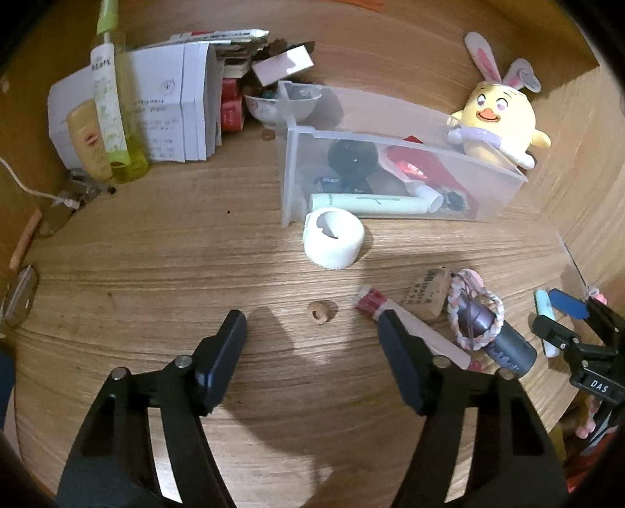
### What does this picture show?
It shows a robot-style gripper above a wooden surface cluttered with small household items, a clear bin and a plush toy.

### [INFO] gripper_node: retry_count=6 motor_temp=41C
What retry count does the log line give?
6

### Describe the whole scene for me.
A black two-fingered gripper reaches over a wood-grain surface scattered with small items. Toward the back are a clear plastic bin with things in it, a yellow plush toy with bunny ears, and a bottle of yellowish liquid beside some white boxes or papers. Nearer the gripper are a white roll, a small tan ring, and a cluster of small items including a braided band, with part of another black gripper at the right edge.

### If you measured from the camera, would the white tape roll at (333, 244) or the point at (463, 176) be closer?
The white tape roll at (333, 244).

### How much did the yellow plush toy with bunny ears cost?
Can't tell from the photo.

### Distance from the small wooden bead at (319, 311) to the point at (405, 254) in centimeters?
8.8 cm.

